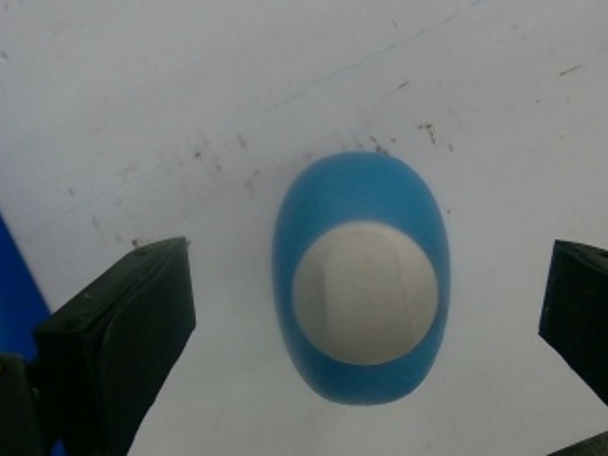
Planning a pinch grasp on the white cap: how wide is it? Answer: 1.2 inches.
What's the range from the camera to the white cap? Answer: 3.4 inches.
